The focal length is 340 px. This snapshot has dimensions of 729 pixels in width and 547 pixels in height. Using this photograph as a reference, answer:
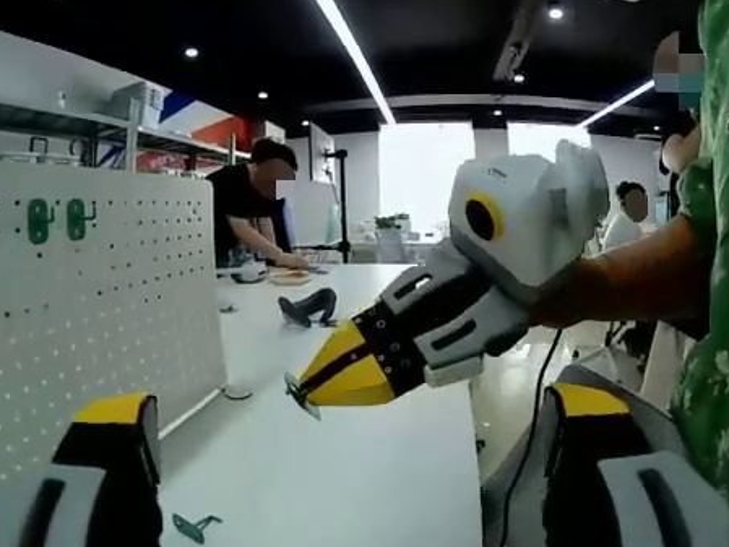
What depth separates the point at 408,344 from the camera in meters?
0.182

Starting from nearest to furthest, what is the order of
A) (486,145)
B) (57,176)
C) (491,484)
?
(57,176) → (491,484) → (486,145)

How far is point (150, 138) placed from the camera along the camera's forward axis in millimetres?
2494

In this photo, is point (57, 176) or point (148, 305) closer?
point (57, 176)

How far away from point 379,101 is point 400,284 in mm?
4717

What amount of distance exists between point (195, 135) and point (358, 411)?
423.7cm

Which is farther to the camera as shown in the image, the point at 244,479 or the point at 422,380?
the point at 244,479

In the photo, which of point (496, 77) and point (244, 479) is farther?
point (496, 77)

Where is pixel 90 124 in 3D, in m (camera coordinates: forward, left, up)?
(1.772, 2.062, 1.062)

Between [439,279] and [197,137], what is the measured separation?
4422 millimetres

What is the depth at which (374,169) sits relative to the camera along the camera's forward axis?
572.7 centimetres

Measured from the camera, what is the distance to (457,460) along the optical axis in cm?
38.8

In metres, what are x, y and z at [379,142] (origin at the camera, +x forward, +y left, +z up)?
(5.716, -0.274, 2.298)

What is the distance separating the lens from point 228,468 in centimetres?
36.1

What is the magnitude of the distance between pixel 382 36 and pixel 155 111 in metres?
2.509

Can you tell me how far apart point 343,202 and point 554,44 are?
327.2 centimetres

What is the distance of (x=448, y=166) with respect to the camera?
559.6 cm

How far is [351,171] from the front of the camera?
18.968 ft

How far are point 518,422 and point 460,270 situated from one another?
190.8 centimetres

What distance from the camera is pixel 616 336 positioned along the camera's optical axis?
1.954 metres

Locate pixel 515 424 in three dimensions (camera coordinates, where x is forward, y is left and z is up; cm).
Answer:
(168.1, -85.6, -87.2)

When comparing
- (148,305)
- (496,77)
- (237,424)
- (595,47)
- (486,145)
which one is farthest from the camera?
(486,145)

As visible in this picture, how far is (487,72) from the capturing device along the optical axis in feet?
12.861
